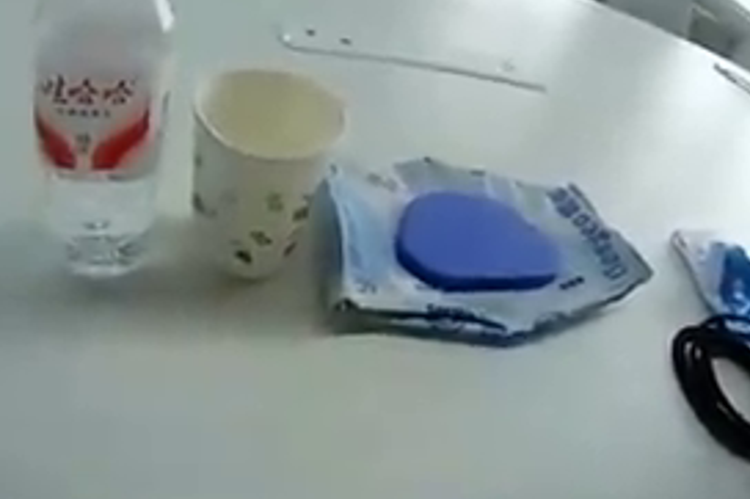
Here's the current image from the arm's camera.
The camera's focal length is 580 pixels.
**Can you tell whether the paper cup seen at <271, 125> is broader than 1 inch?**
yes

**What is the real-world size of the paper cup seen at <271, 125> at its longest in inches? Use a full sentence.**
The physical length of the paper cup seen at <271, 125> comes to roughly 3.8 inches.

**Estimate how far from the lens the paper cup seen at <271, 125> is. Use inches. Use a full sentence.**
Measured from the camera, the paper cup seen at <271, 125> is 10.5 inches away.

